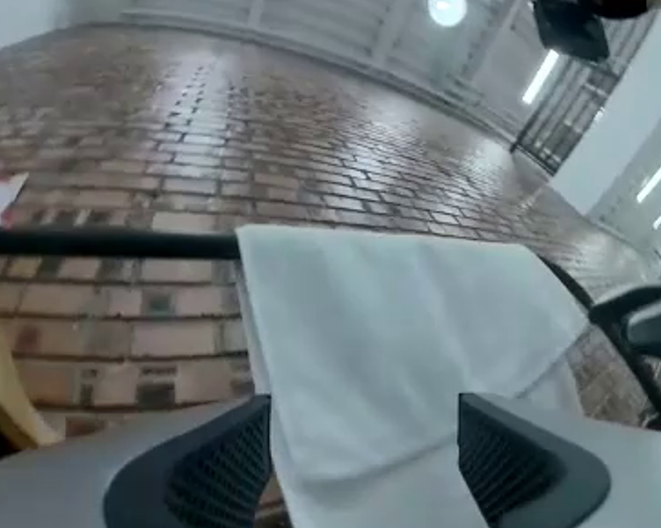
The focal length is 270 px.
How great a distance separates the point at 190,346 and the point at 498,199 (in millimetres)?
1439

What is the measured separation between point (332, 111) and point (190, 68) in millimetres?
793

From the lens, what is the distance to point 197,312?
369 mm

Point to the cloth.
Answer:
[394, 339]

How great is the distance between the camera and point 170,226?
46.0cm

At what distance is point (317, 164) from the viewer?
80.5cm

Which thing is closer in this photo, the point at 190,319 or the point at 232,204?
the point at 190,319

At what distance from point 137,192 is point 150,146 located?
0.203 metres

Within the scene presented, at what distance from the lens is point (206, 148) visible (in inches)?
26.67

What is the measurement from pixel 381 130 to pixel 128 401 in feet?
4.764

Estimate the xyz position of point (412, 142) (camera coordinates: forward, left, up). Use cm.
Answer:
(135.0, -42.4, 64.8)

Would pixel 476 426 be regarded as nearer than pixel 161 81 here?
Yes

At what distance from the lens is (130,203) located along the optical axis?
18.32 inches

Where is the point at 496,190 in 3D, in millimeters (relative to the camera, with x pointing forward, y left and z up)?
(1348, -917, 422)

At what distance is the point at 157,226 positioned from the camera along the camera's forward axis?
0.448 meters

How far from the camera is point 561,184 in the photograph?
2.362 metres

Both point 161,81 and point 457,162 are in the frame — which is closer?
point 161,81

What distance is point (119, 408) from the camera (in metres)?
0.250
